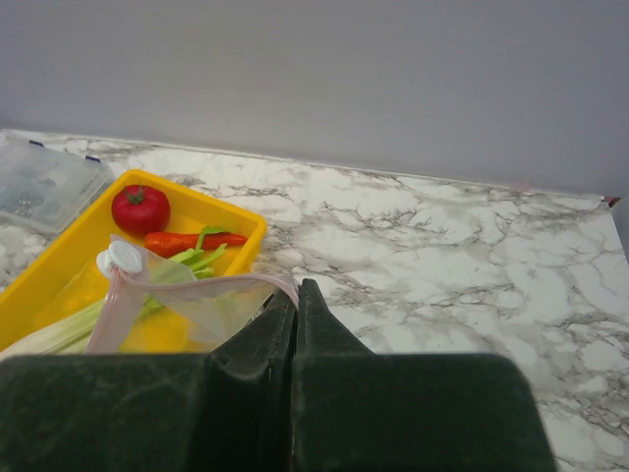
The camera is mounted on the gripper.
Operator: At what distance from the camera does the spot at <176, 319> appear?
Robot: It's about 512 mm away.
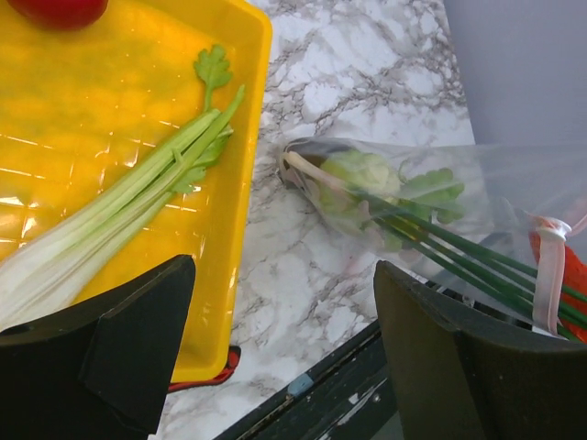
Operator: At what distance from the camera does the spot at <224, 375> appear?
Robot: It's about 380 mm away.
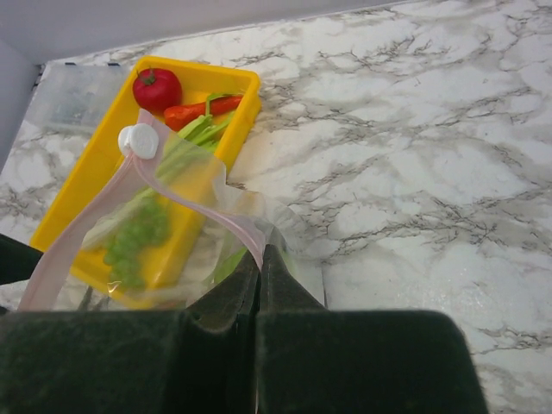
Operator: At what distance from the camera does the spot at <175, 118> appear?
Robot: It's about 549 mm away.
